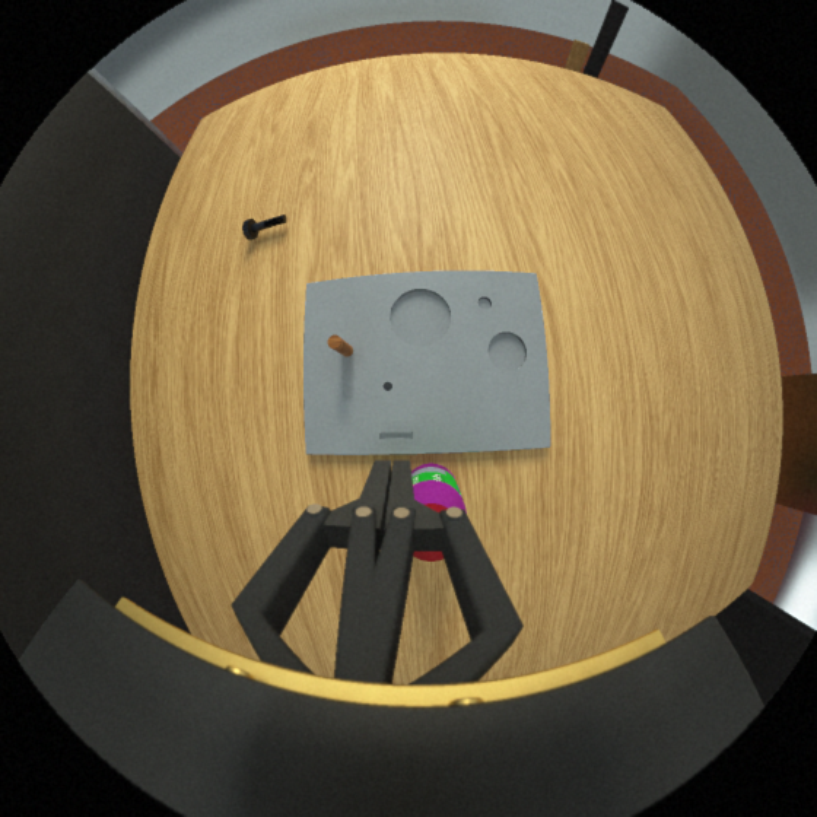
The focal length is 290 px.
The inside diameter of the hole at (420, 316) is 50 millimetres.
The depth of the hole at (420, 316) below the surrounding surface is 5 millimetres.
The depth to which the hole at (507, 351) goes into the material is 5 millimetres.
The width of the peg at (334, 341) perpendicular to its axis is 10 millimetres.
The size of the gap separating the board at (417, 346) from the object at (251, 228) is 82 millimetres.
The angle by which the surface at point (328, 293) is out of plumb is 90 degrees.
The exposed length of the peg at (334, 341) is 34 millimetres.
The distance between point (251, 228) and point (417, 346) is 218 millimetres.
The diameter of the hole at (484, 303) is 11 millimetres.
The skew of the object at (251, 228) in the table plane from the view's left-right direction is 4 degrees.
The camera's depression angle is 86 degrees.
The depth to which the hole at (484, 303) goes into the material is 5 millimetres.
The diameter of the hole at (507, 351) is 33 millimetres.
